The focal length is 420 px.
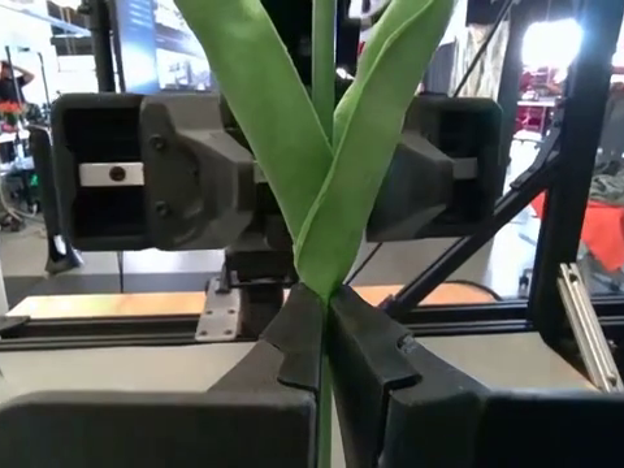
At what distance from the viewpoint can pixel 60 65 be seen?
4.101 m

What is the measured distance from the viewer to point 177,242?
0.507 ft

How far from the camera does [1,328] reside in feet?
1.700

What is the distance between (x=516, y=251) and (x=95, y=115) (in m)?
3.138

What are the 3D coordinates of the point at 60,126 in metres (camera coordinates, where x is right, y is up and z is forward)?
(-0.093, 0.040, 0.149)

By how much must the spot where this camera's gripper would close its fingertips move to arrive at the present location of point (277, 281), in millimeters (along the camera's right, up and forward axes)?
(-46, -38, 406)

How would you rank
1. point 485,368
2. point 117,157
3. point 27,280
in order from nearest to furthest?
point 117,157, point 485,368, point 27,280

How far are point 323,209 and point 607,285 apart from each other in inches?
109.77

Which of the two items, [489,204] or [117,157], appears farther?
[489,204]

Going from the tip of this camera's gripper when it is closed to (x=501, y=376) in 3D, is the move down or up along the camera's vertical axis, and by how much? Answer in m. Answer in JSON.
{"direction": "down", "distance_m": 0.135}

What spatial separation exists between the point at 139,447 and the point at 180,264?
10.233ft

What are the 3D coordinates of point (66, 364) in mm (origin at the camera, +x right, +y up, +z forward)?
(-287, -153, 469)

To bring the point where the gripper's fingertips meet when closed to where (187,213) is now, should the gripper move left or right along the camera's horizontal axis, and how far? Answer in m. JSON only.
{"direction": "left", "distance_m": 0.048}

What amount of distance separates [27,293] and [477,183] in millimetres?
2989

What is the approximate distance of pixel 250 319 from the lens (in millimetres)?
518

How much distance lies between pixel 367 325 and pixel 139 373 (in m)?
0.451

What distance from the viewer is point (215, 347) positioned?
1.667ft

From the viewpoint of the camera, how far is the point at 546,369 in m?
0.481

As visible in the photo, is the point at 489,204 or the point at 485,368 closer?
the point at 489,204

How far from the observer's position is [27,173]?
3777 millimetres

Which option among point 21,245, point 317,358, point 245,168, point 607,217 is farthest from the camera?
point 21,245

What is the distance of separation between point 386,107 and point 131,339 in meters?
0.518

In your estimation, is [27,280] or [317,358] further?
[27,280]

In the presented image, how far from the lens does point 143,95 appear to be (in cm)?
15.7

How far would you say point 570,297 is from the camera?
50.6 centimetres

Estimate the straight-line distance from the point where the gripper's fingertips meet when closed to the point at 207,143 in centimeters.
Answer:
6.9

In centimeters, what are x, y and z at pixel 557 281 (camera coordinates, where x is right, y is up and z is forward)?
(29.0, -5.7, 51.9)
